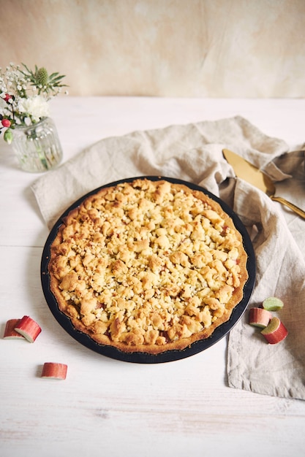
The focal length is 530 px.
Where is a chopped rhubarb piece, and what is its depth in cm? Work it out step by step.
Position in the image: (28, 328)
Endpoints: (20, 320), (36, 336)
Span in the image = sqrt((36 - 20)**2 + (336 - 320)**2) = 23 px
True span ~ 3.0 cm
Depth = focal length * true span / span in the image = 530 * 3.0 / 23 = 69.1 cm
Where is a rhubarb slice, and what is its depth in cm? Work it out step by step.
Position in the image: (274, 331)
Endpoints: (269, 343), (279, 320)
Span in the image = sqrt((279 - 269)**2 + (343 - 320)**2) = 25 px
True span ~ 3.3 cm
Depth = focal length * true span / span in the image = 530 * 3.3 / 25 = 70.0 cm
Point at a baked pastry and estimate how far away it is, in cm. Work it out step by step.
Position in the image: (148, 266)
Endpoints: (48, 267), (246, 264)
Span in the image = sqrt((246 - 48)**2 + (267 - 264)**2) = 198 px
True span ~ 26.7 cm
Depth = focal length * true span / span in the image = 530 * 26.7 / 198 = 71.5 cm
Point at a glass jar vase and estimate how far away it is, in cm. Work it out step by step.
Position in the image: (37, 146)
Endpoints: (34, 124), (40, 171)
Span in the image = sqrt((40 - 34)**2 + (171 - 124)**2) = 47 px
True span ~ 7.7 cm
Depth = focal length * true span / span in the image = 530 * 7.7 / 47 = 86.8 cm
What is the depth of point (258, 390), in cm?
64.6
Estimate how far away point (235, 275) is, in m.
0.700
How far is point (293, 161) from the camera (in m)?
0.859
